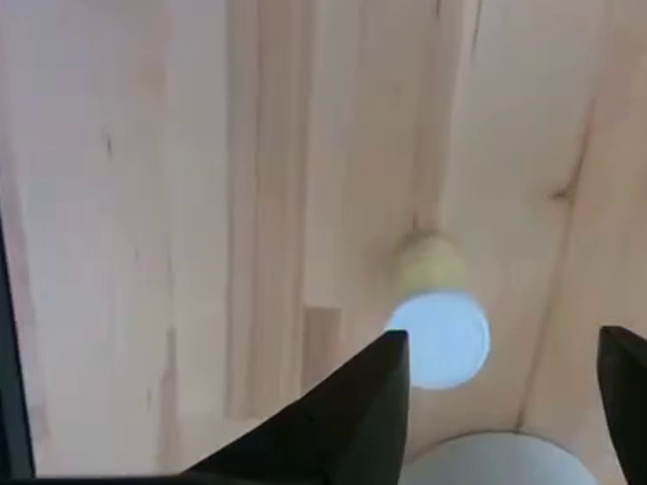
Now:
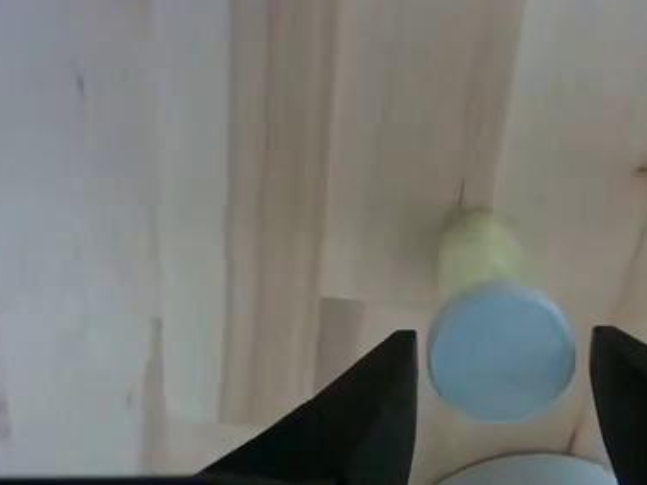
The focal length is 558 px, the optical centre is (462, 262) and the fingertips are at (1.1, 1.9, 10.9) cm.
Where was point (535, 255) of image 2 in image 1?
[477, 267]
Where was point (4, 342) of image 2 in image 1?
[45, 352]
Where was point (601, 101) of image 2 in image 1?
[521, 144]
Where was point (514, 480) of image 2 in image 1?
[473, 455]
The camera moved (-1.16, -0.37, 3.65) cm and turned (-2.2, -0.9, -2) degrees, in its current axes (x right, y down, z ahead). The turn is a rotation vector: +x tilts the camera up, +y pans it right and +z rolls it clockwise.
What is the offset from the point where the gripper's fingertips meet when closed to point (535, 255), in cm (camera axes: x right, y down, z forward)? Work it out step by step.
In image 1: (477, 267)
Lens distortion: small
Corrected for the turn = (477, 267) rotated by (2.2, 0.9, 2) degrees = (486, 246)
Shift in x = 486 - 535 = -49 px
Pixels from centre = 486 - 462 = 24 px
Depth = (focal length * move right - pixels from centre * move ahead) / shift = (558 * (-1.16) - 24 * 3.65) / (-49) = (-647.28 - 87.6) / (-49) = -734.88 / (-49) = 15.0 cm
Right of the camera = (x - centre x) * depth / focal length = (535 - 462) * 15.0 / 558 = 2.0 cm
Down from the camera = (y - centre y) * depth / focal length = (255 - 262) * 15.0 / 558 = -0.2 cm
From the fingertips = (right, down, depth) - fingertips = (2.0, -0.2, 15.0) - (1.1, 1.9, 10.9) = (0.9, -2.1, 4.1) cm
Between the fingers? no
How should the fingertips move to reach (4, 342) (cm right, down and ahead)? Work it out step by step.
In image 1: (45, 352)
Lens distortion: small
Corrected for the turn = (45, 352) rotated by (2.2, 0.9, 2) degrees = (58, 315)
Shift in x = 58 - 4 = 54 px
Pixels from centre = 58 - 462 = -404 px
Depth = (focal length * move right - pixels from centre * move ahead) / shift = (558 * (-1.16) - (-404) * 3.65) / 54 = (-647.28 - (-1474.6)) / 54 = 827.32 / 54 = 15.3 cm
Right of the camera: about -12.8 cm
Down from the camera: about 2.2 cm
From the fingertips = (right, down, depth) - fingertips = (-12.8, 2.2, 15.3) - (1.1, 1.9, 10.9) = (-13.9, 0.3, 4.4) cm
Between the fingers? no
